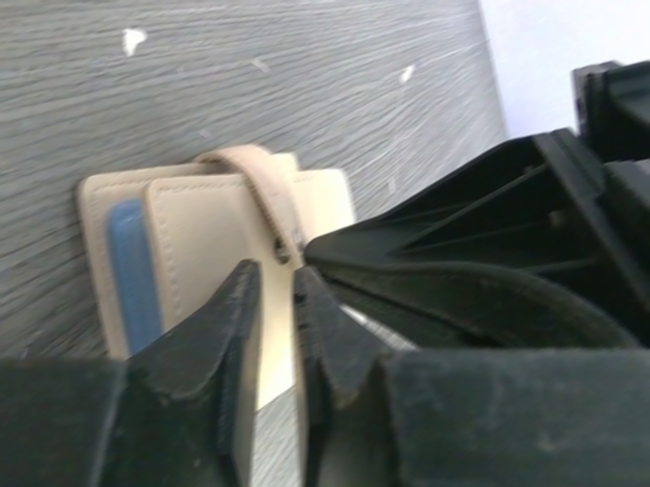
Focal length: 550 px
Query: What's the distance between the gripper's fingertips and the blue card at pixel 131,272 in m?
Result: 0.038
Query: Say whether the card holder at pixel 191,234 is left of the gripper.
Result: yes
